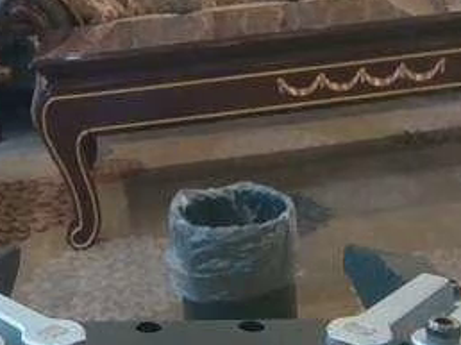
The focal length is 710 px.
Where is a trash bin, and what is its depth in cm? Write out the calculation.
Location: (229, 254)
Opposite edges: (167, 251), (293, 251)
Apparent size = 293 − 167 = 126 px
True size ≈ 22.6 cm
Distance from the camera = focal length × true size / apparent size = 710 × 22.6 / 126 = 127.3 cm
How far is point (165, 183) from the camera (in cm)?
231.3
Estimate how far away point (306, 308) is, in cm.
143.3
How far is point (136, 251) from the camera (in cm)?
180.5
